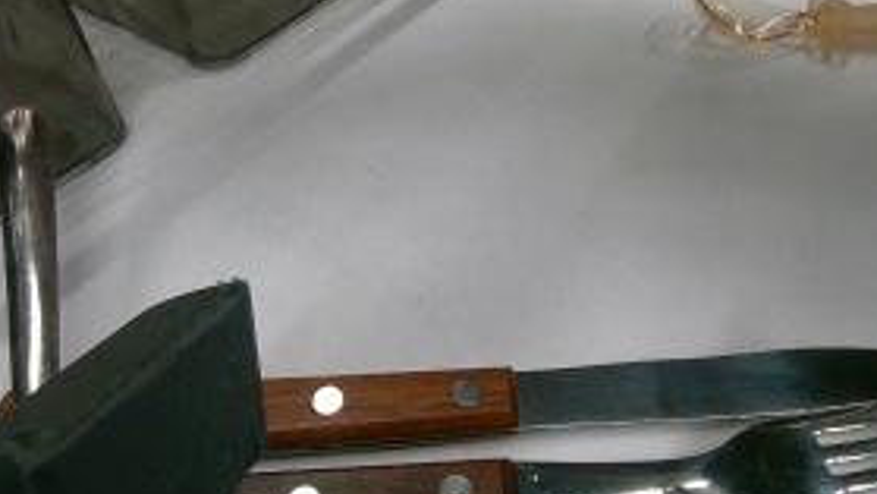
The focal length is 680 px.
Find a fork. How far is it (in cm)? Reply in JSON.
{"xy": [825, 473], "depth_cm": 13.7}
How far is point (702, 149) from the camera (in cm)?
20.4
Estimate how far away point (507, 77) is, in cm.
21.9
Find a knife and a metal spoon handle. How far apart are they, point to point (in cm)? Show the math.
Knife: at (413, 407), depth ~ 13.4 cm
Metal spoon handle: at (23, 149), depth ~ 14.4 cm
Offset in the image plane ~ 10.0 cm
Depth offset = 14.4 - 13.4 = 1.0 cm
Total distance = sqrt(offset in the image plane**2 + depth offset**2) = sqrt(10.0**2 + 1.0**2) = 10.0 cm
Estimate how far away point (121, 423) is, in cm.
6.1
